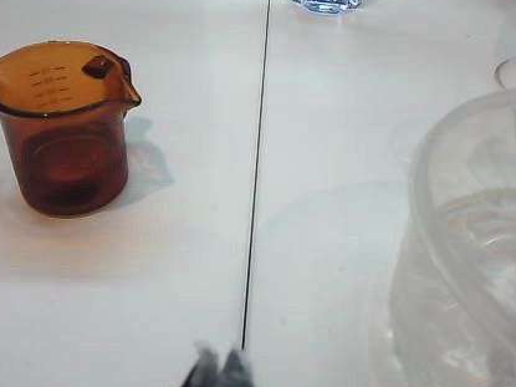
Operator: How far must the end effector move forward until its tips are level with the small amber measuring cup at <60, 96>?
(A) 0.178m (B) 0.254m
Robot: A
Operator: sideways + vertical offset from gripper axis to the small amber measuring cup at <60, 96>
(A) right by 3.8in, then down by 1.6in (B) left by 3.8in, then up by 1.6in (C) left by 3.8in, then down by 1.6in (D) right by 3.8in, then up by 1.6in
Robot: C
